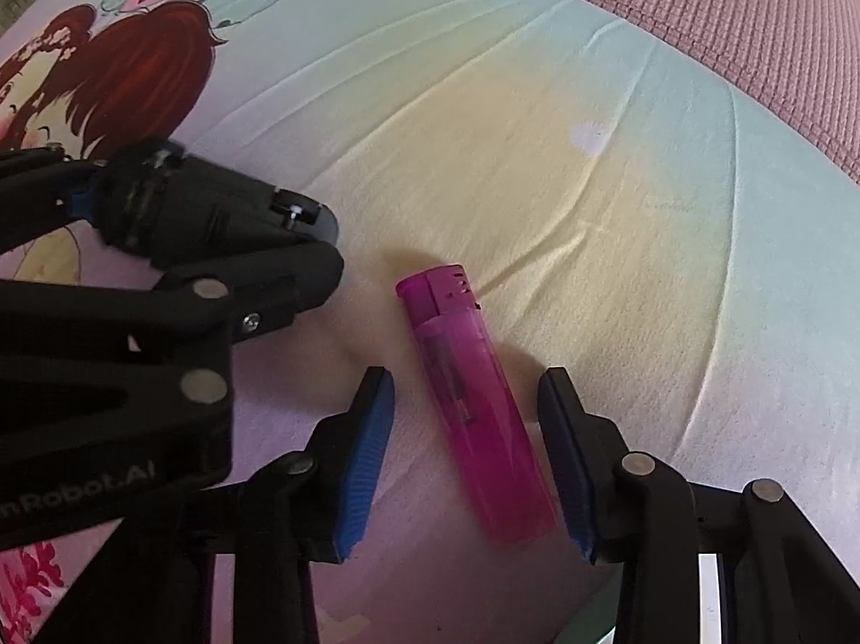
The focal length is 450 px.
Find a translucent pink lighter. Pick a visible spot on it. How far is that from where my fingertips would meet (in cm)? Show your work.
Where the fingertips would meet: pixel (464, 386), depth ~ 12.9 cm
Translucent pink lighter: pixel (487, 436), depth ~ 11.0 cm
Ahead = object depth - fingertip depth = 11.0 - 12.9 = -1.9 cm
Right of the fingertips ~ 0.6 cm
Down from the fingertips ~ 0.8 cm
Distance = sqrt(ahead**2 + right**2 + down**2) = sqrt((-1.9)**2 + 0.6**2 + 0.8**2) = 2.1 cm
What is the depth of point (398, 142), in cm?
14.7
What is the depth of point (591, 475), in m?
0.070
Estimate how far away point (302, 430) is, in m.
0.117
